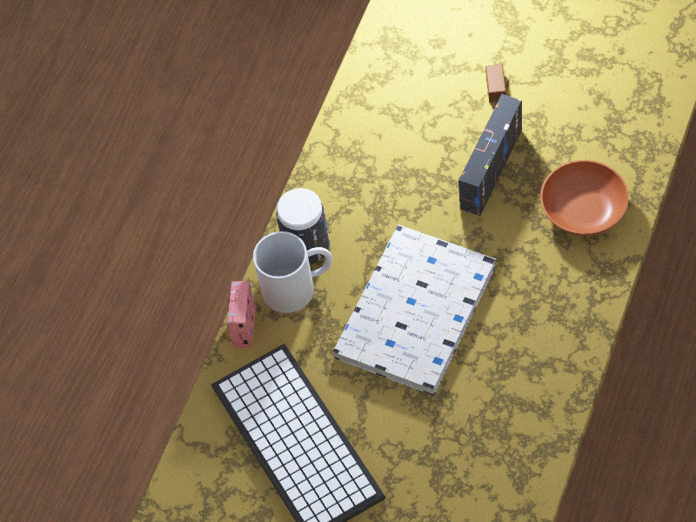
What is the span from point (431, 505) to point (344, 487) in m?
0.13

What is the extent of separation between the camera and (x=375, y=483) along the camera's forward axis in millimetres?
2682

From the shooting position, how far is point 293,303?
283.1cm

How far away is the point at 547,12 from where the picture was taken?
122.35 inches

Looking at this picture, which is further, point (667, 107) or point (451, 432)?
point (667, 107)

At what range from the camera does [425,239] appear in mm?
2874

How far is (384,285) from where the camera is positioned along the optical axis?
2.84 m

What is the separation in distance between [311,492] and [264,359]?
234 mm

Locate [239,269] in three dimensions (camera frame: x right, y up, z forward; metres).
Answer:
(-0.225, -0.017, 3.796)

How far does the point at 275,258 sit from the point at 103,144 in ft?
4.02

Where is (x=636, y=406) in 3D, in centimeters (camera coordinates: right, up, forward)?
(56.4, -28.5, 356.4)

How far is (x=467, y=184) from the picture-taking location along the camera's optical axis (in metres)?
2.85

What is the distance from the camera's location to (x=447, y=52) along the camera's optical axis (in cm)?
308.3

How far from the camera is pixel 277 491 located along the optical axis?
8.826 ft

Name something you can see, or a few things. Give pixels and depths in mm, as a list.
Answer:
- mug [286,271]: 2888 mm
- book [415,310]: 2812 mm

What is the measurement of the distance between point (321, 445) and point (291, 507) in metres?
0.11

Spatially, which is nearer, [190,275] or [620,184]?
[620,184]

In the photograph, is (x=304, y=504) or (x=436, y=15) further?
(x=436, y=15)
